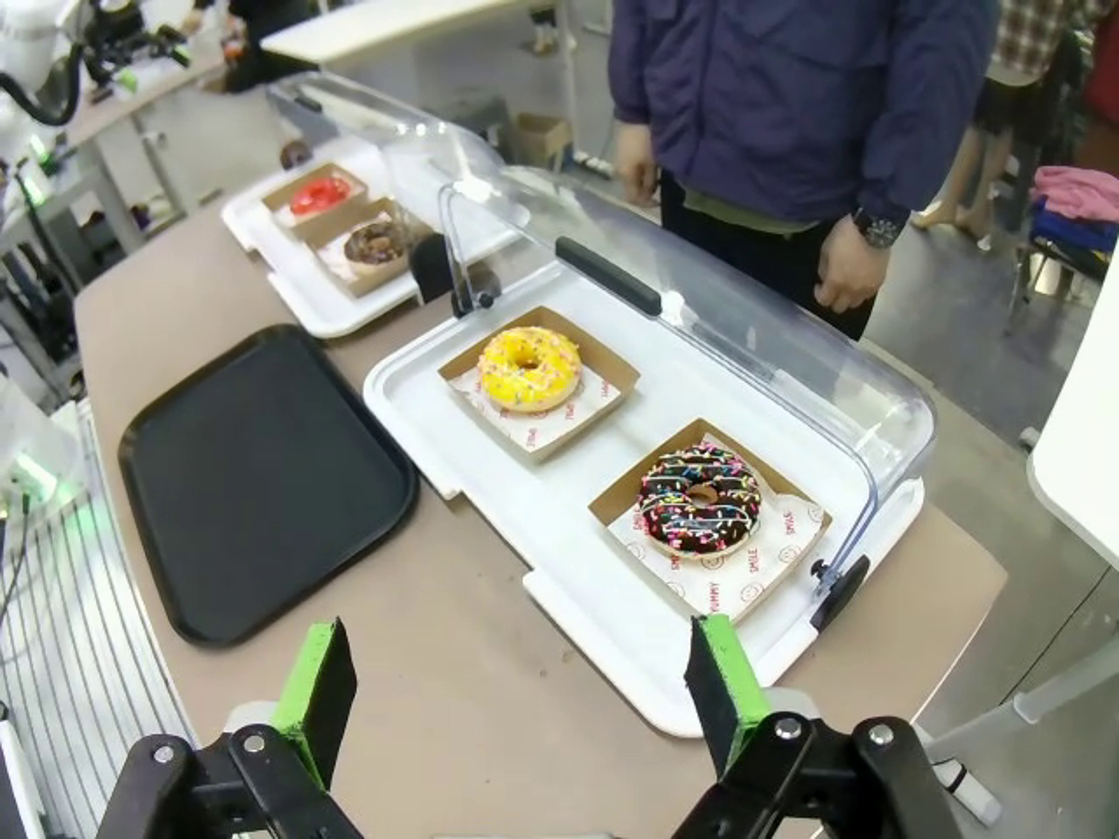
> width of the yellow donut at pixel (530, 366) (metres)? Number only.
0.089
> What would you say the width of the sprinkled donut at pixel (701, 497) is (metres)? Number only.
0.091
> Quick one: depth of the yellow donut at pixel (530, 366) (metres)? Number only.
0.586
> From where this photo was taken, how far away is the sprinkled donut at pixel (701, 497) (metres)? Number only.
0.459
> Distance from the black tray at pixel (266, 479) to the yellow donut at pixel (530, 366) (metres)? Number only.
0.277
